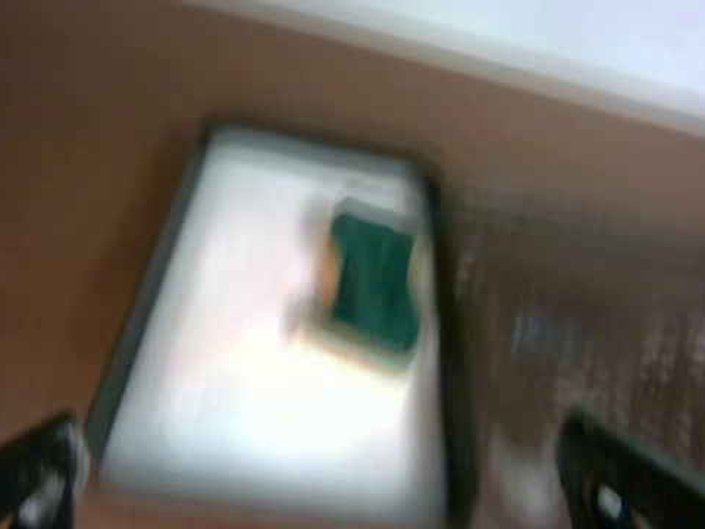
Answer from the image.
I want to know how far the spot at (342, 212) is from the camera. Round it. Answer in a sentence.
Answer: The range from the camera to the spot at (342, 212) is 13 inches.
I want to know how far the spot at (463, 44) is from the camera. Round it. Answer in a sentence.
Answer: The range from the camera to the spot at (463, 44) is 23 inches.
I want to know how far the spot at (463, 234) is from the camera. Round it. Answer in a sentence.
Answer: The range from the camera to the spot at (463, 234) is 16 inches.
I want to know how far the spot at (426, 456) is from the camera. Round it. Answer in a sentence.
Answer: The range from the camera to the spot at (426, 456) is 10 inches.
I want to know how far the spot at (482, 313) is from the camera. Round it. Answer in a sentence.
Answer: The range from the camera to the spot at (482, 313) is 14 inches.
